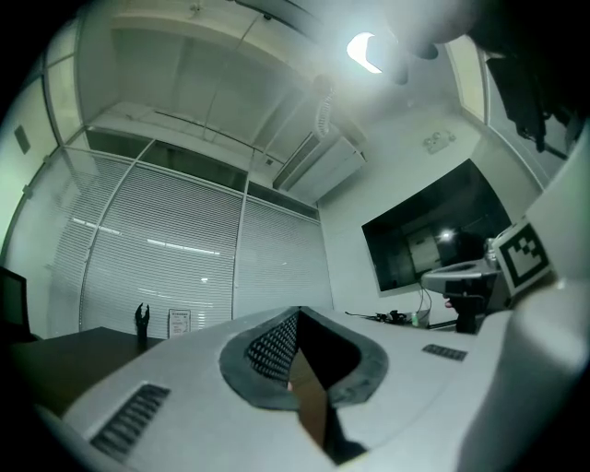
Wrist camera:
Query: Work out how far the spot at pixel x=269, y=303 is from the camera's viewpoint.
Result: 50.1 in
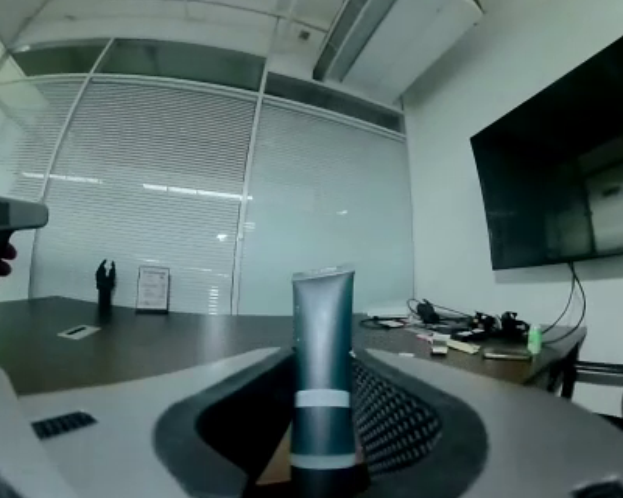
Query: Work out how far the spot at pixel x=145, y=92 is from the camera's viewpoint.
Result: 47.9 in
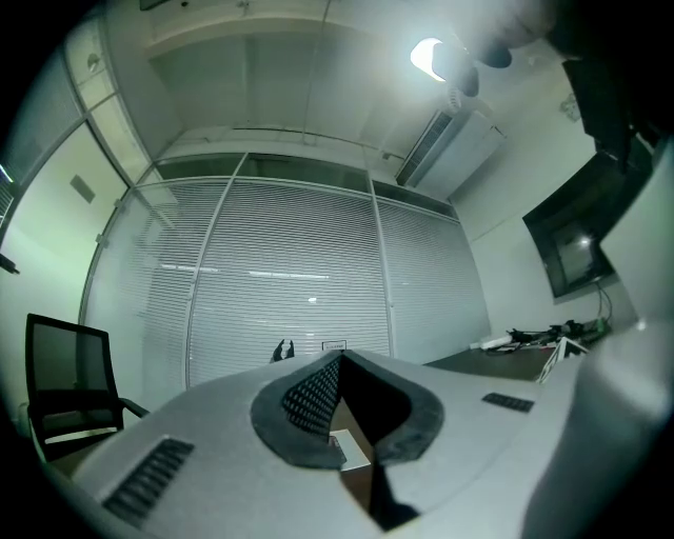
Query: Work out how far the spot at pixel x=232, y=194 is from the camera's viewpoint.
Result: 42.4 in
